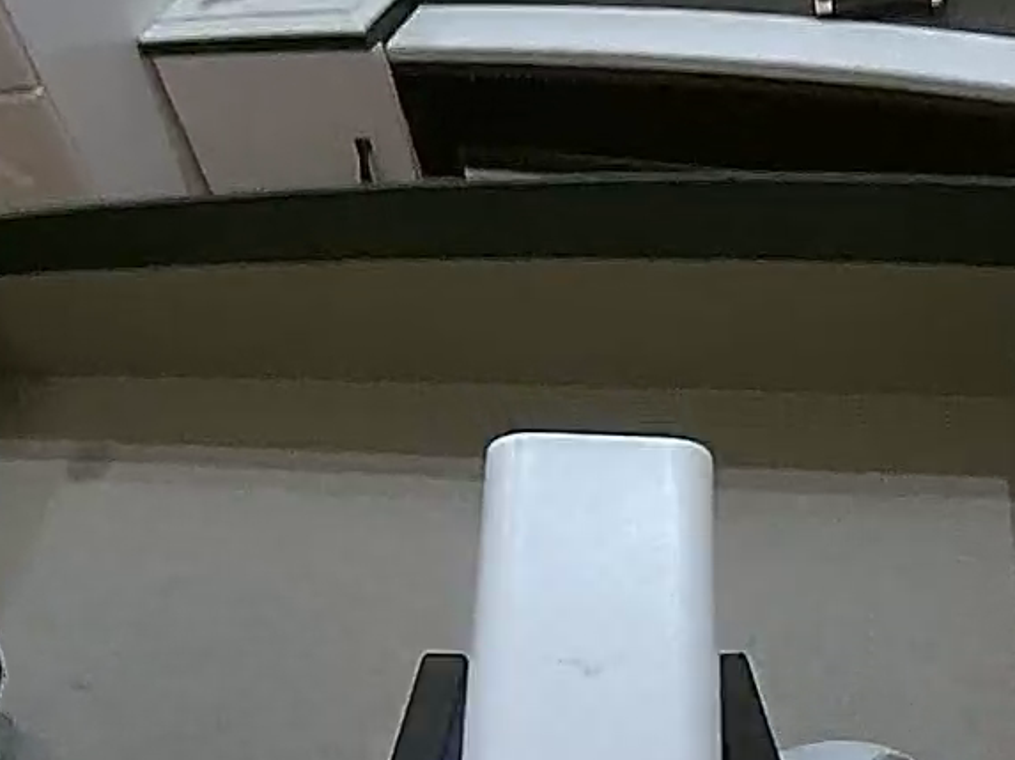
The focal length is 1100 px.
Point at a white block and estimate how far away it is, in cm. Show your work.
Location: (592, 757)
Edges: (468, 704), (718, 704)
Apparent size = 718 - 468 = 250 px
Real size ≈ 2.3 cm
Distance from the camera = focal length * real size / apparent size = 1100 * 2.3 / 250 = 10.1 cm
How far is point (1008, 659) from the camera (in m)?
0.18
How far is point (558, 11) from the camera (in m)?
0.99
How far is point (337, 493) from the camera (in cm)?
22.9
